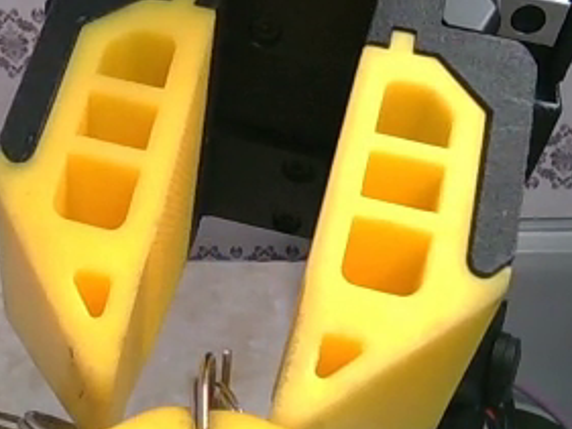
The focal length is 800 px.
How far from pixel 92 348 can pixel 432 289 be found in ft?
0.14

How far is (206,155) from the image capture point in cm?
16.3

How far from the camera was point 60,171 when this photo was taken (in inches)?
4.36

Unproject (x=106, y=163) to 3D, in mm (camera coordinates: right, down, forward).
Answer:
(-26, -7, 113)

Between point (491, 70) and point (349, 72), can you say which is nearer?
point (491, 70)

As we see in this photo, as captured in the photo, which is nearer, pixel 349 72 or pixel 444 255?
pixel 444 255

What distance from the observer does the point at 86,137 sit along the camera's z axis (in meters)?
0.11

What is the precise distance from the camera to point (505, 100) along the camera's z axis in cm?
12.4

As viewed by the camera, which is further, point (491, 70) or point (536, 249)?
point (536, 249)

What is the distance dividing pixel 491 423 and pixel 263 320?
0.681ft

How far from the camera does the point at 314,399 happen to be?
9.8 centimetres

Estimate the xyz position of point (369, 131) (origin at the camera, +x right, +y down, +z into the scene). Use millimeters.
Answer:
(12, -12, 117)

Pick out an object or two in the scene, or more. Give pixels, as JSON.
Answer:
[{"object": "keyring", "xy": [210, 383]}]

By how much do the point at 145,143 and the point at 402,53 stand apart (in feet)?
0.14

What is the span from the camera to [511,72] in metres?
0.13

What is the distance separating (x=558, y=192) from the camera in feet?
2.71

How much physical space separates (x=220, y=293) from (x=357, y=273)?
2.072 feet

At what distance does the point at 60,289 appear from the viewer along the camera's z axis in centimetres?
10.3
